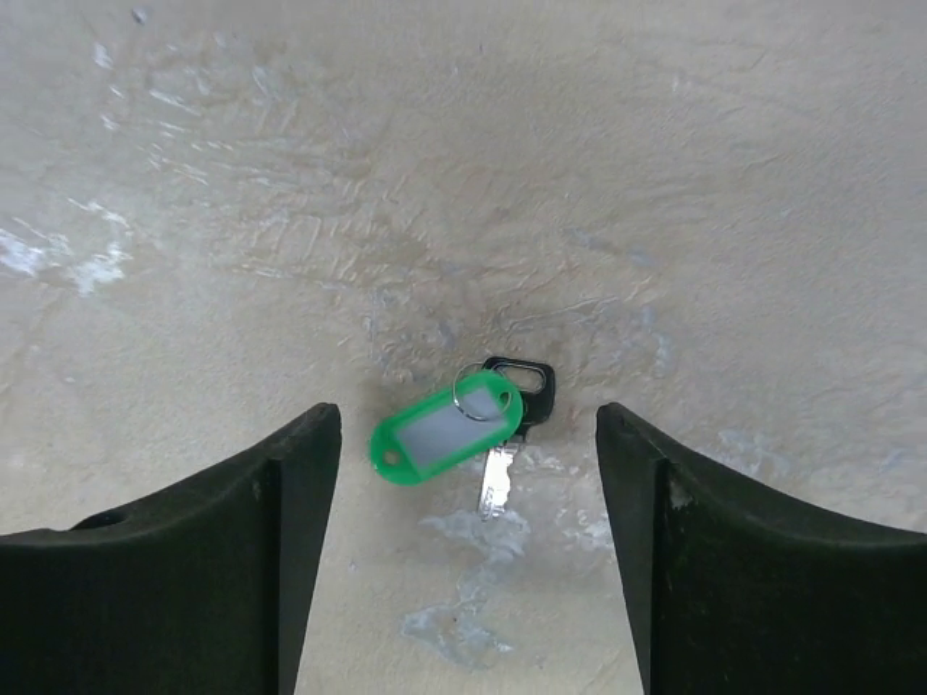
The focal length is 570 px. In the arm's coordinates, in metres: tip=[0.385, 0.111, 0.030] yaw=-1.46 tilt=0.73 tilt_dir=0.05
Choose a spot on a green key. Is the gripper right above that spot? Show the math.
Green key: at (420, 442)
Going straight down, the gripper lands at: (466, 402)
Error right in the picture ≈ -0.013 m
Error up in the picture ≈ -0.013 m
Picture right, in the arm's axes = (cos(yaw), sin(yaw)) = (cos(-1.46), sin(-1.46)) = (0.111, -0.994)
Picture up, in the arm's axes = (-sin(yaw), cos(yaw)) = (0.994, 0.111)
Move = error right × picture right + error up × picture up = -0.013 × (0.111, -0.994) + (-0.013) × (0.994, 0.111) = (-0.014, 0.011) m
Goal = tip + move = (0.385, 0.111) + (-0.014, 0.011) = (0.371, 0.122) m
Distance to move = √((-0.014)² + 0.011²) = 0.018 m
Lined up (within 0.02 m)? 0.018 < 0.02, so yes
